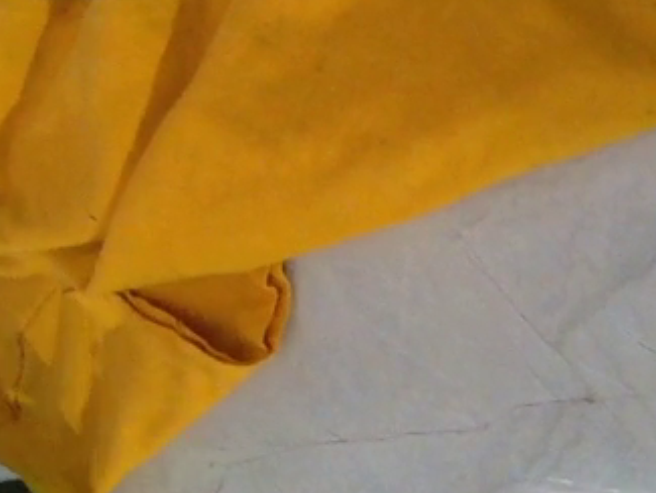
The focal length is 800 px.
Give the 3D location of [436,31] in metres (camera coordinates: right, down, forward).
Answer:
(0.027, -0.053, 0.196)

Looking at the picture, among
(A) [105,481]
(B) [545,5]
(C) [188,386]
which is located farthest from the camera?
(A) [105,481]

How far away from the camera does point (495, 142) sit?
0.633ft

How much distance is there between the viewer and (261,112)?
0.723 ft

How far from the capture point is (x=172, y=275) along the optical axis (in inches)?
10.53

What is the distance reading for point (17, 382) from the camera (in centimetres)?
39.0

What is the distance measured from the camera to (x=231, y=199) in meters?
0.236

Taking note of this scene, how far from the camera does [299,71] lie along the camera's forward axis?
0.699 ft

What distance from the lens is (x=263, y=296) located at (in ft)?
0.892

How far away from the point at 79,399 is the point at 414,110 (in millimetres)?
226

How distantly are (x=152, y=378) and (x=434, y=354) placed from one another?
0.132m

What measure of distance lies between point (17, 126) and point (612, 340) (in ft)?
0.732

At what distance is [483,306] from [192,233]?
92mm

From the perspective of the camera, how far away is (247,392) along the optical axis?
0.979 ft

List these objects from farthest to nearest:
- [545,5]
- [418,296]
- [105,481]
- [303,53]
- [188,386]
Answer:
1. [105,481]
2. [188,386]
3. [418,296]
4. [303,53]
5. [545,5]

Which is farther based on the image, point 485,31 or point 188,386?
point 188,386

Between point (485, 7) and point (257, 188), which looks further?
point (257, 188)

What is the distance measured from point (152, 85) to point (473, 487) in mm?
157

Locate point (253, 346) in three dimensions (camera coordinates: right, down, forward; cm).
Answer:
(-2.5, 3.5, 27.9)

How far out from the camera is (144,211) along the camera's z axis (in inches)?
9.93

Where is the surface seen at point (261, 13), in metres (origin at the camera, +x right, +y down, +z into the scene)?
(-0.017, -0.062, 0.214)

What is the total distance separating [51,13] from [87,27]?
44mm
